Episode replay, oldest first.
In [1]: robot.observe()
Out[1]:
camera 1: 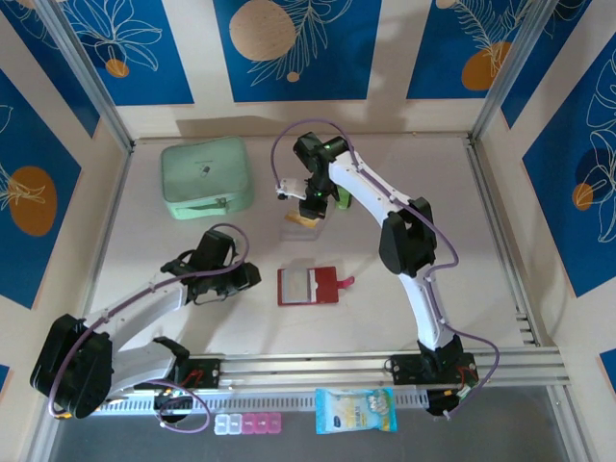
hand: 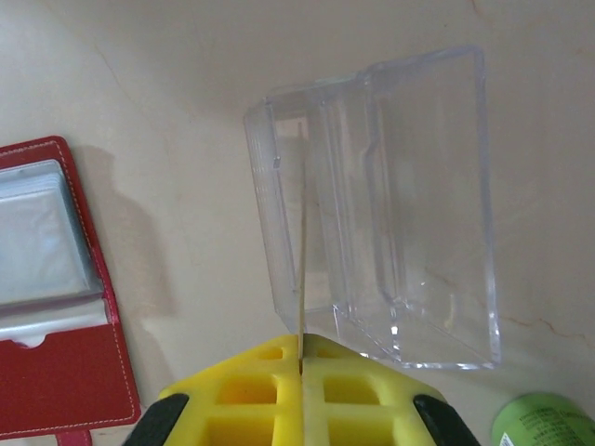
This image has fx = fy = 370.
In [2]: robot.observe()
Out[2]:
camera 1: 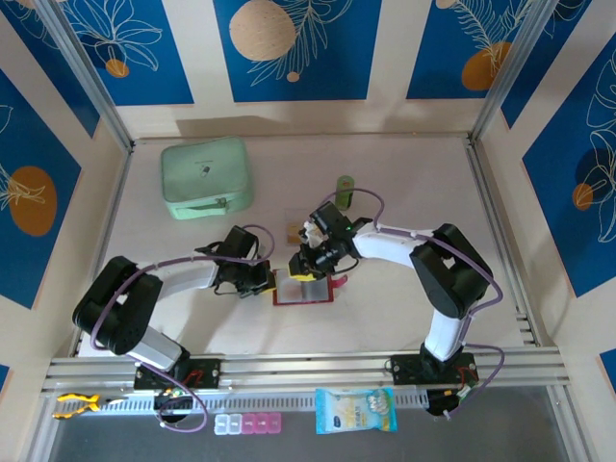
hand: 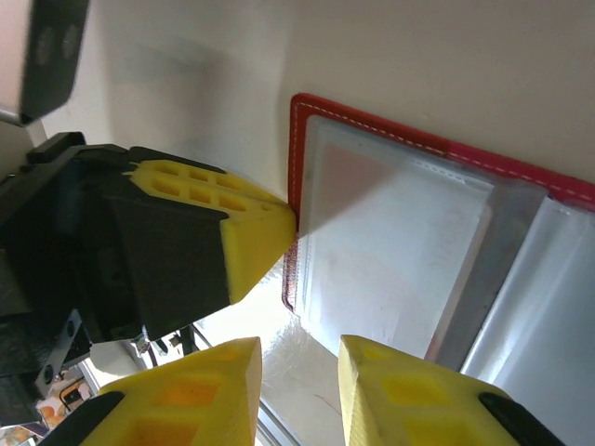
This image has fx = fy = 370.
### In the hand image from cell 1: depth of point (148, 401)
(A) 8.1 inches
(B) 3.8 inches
A

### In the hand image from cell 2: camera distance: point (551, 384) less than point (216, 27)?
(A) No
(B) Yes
B

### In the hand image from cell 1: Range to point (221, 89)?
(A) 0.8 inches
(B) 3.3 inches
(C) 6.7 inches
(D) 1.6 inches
C

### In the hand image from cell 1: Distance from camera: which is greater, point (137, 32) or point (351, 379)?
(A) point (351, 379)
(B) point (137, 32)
B

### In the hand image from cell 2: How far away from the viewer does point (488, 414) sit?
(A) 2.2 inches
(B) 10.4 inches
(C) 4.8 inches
A

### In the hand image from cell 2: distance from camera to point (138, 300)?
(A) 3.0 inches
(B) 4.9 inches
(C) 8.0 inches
B

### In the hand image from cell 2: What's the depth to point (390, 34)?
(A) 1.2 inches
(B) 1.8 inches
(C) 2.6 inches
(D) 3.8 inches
D

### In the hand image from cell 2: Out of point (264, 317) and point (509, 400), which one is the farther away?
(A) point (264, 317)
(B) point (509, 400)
A

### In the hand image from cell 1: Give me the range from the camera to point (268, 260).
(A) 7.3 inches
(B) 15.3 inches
A

